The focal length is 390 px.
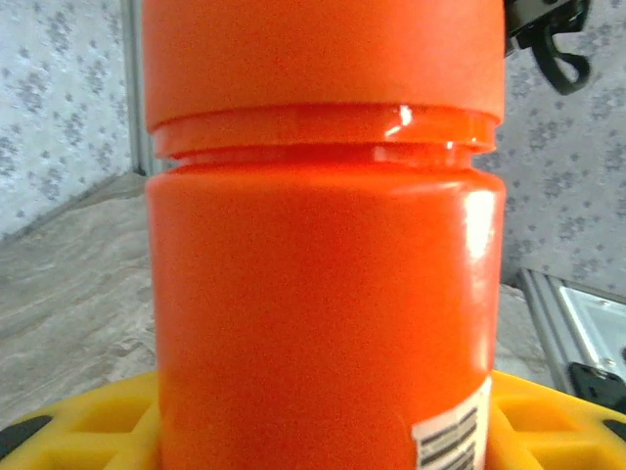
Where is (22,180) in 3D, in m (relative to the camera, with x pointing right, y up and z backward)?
(-0.388, 0.072, -0.498)

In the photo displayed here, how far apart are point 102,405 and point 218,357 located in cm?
3.2

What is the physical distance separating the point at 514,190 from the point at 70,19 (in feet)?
2.272

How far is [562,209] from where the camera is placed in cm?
62.2

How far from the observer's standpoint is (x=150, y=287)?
471 millimetres

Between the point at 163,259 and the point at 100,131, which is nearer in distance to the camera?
the point at 163,259

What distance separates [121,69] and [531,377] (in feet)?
2.478

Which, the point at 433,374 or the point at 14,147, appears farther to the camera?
the point at 14,147

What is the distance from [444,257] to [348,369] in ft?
0.063

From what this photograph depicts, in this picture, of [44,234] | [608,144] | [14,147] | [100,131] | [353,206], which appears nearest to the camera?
[353,206]

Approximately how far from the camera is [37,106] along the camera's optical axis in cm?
48.9

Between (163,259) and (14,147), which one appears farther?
(14,147)

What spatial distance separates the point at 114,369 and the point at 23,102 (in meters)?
0.351

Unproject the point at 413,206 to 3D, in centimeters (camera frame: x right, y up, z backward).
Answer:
(1.2, 0.4, -4.8)

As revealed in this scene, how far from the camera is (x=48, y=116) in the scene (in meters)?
0.509

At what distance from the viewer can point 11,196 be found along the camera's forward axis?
488 mm

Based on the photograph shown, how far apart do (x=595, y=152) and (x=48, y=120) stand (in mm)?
781

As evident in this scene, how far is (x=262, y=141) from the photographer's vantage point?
0.050 meters

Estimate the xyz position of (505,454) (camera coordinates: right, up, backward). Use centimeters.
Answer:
(2.7, -3.2, -5.6)

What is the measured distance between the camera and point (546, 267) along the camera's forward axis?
0.681 meters

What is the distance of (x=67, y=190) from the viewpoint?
0.580m

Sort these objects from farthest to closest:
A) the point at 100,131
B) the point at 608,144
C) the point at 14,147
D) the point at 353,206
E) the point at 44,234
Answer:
the point at 100,131 → the point at 608,144 → the point at 44,234 → the point at 14,147 → the point at 353,206

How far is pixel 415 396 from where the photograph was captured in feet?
0.169
